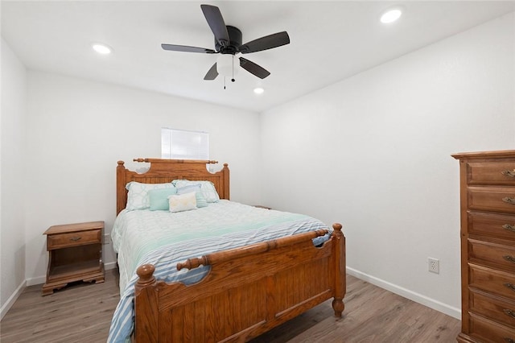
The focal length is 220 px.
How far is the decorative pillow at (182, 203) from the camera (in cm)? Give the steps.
Endpoints: (168, 204), (196, 200)
Real size ≈ 34.8 cm
Apparent size = sqrt((196 - 168)^2 + (204 - 200)^2) = 28 px
Depth = focal length * real size / apparent size = 220 * 34.8 / 28 = 273.4 cm
